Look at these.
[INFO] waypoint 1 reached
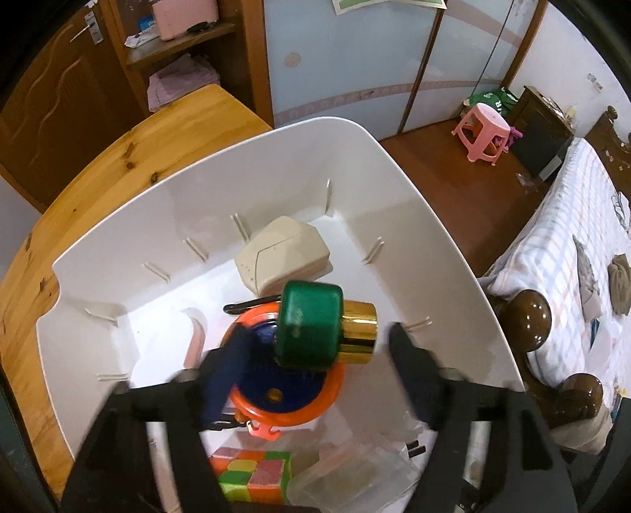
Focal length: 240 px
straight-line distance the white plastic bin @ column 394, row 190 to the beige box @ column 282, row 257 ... 81 millimetres
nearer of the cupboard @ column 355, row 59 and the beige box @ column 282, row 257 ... the beige box
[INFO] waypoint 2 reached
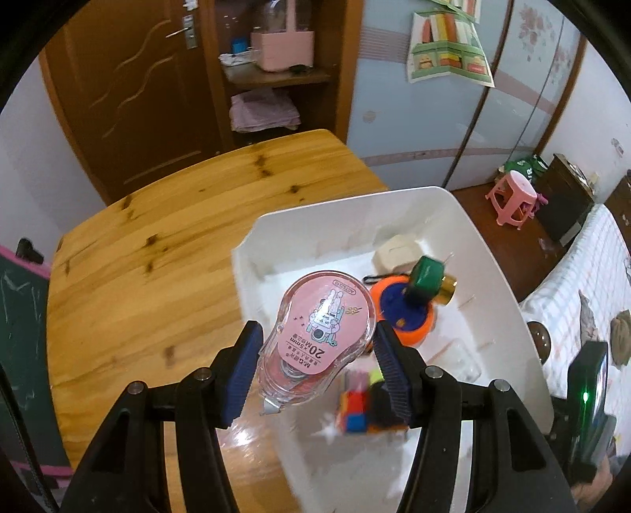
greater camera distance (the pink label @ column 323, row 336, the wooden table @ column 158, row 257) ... the wooden table
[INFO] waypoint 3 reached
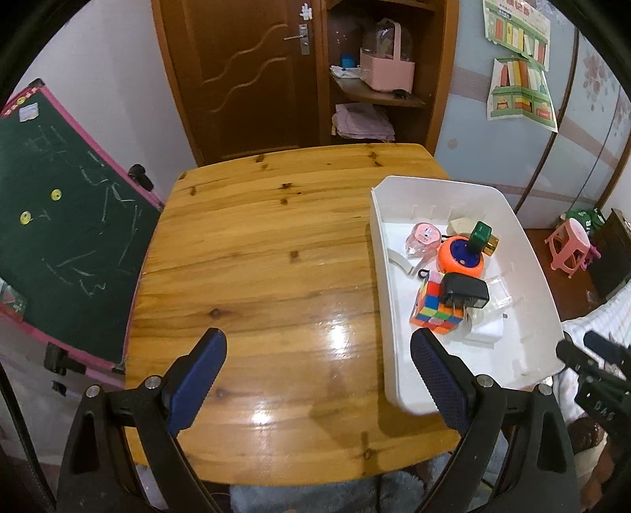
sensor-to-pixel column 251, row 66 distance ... 953 millimetres
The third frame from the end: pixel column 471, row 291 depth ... 94 millimetres
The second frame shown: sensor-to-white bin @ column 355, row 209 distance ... 242 millimetres
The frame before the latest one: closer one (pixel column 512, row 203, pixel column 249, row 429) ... pixel column 249, row 429
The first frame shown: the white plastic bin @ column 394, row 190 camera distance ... 117 millimetres
